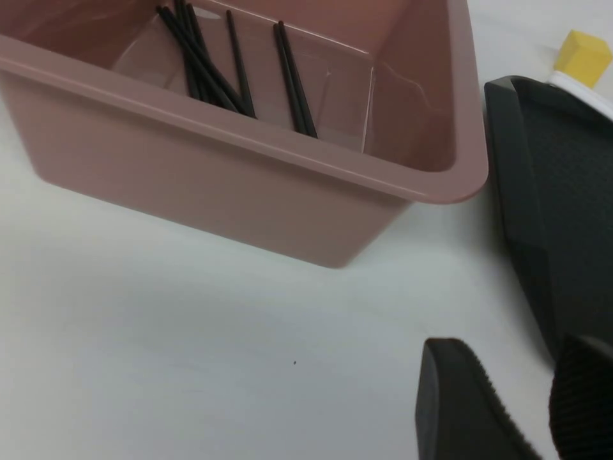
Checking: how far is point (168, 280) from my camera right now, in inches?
10.1 inches.
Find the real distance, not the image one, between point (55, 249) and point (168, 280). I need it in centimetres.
5.1 centimetres.
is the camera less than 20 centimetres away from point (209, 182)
No.
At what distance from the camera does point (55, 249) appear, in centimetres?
25.0 centimetres.
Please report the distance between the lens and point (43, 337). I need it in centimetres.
22.1 centimetres.
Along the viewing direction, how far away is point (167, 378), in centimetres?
22.4 centimetres.
